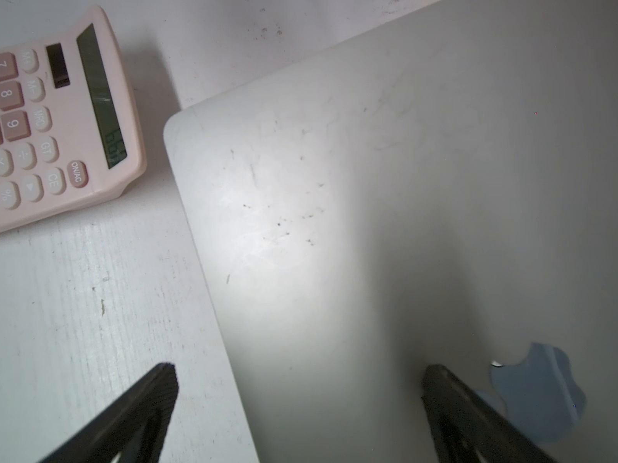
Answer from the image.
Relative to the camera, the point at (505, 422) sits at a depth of 2.7 in.
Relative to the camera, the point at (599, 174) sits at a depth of 4.8 in.
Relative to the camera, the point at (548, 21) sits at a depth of 4.9 in.
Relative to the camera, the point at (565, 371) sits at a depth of 4.8 in.
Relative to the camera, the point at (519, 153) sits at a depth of 4.9 in.
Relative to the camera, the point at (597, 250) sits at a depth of 4.8 in.
